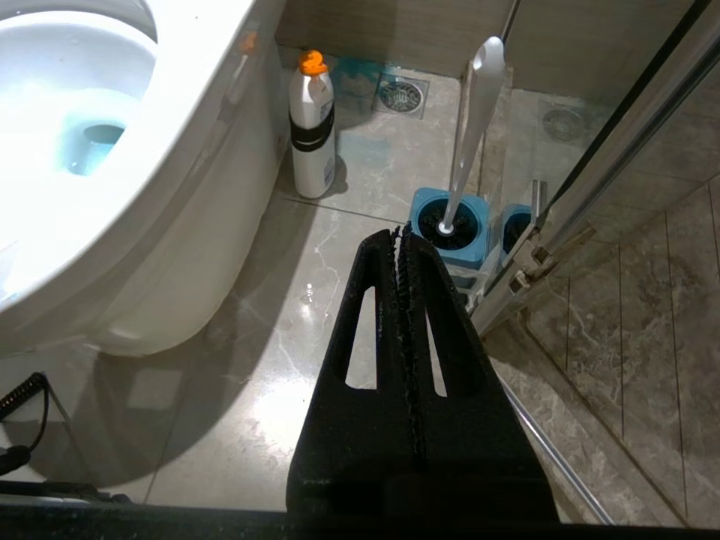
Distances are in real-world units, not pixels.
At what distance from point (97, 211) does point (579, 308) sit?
26.98 inches

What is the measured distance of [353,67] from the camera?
0.982 metres

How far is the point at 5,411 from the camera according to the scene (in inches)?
25.88

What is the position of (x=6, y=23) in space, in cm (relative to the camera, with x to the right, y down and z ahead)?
(-37.8, -26.3, 50.3)

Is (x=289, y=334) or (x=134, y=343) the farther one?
(x=289, y=334)

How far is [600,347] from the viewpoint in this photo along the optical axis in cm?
73.3

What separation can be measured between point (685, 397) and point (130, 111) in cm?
85.0

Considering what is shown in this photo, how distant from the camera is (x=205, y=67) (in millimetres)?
412

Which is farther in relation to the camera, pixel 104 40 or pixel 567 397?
pixel 567 397

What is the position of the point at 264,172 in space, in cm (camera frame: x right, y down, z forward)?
(-15.4, -15.7, 77.5)

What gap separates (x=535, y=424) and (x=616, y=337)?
0.685 ft

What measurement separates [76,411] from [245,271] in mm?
313

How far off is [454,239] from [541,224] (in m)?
0.206

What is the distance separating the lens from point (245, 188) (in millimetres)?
713

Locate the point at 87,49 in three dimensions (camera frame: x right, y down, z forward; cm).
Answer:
(-30.6, -24.8, 53.2)

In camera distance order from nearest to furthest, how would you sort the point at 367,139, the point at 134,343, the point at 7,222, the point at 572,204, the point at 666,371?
the point at 572,204 < the point at 7,222 < the point at 134,343 < the point at 666,371 < the point at 367,139

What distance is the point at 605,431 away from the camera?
684mm

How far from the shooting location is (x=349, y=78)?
969 millimetres

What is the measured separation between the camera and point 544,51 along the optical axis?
0.867m

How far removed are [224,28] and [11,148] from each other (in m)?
0.309

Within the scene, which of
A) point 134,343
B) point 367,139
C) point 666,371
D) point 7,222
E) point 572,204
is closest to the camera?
point 572,204

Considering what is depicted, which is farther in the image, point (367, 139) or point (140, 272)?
point (367, 139)

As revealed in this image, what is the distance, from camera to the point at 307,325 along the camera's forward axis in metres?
0.744
